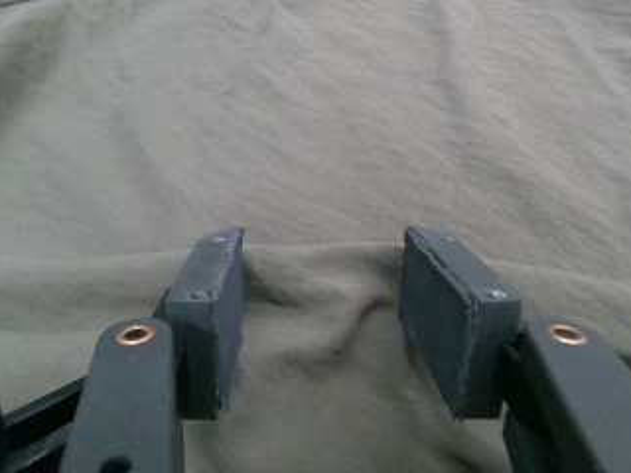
The actual distance between the spot at 208,367 and the spot at 486,381 is close to 1.8 in.
The distance between the lens and the spot at 582,182 is 5.4 in.
Of the two, the spot at 486,381 and the spot at 521,144, the one nearest the camera is the spot at 486,381.
